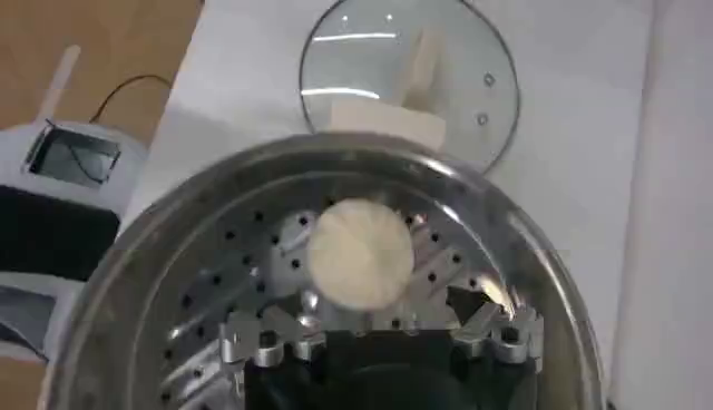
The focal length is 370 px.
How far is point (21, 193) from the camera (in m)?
0.70
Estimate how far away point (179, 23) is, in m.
1.23
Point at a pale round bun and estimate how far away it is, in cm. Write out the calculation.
Pixel: (360, 250)
Edges: (360, 199), (360, 309)
Size in the image = 309 - 199 = 110 px
True size ≈ 6.8 cm
Depth = focal length × true size / size in the image = 370 × 6.8 / 110 = 22.9 cm
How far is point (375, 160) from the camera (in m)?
0.23
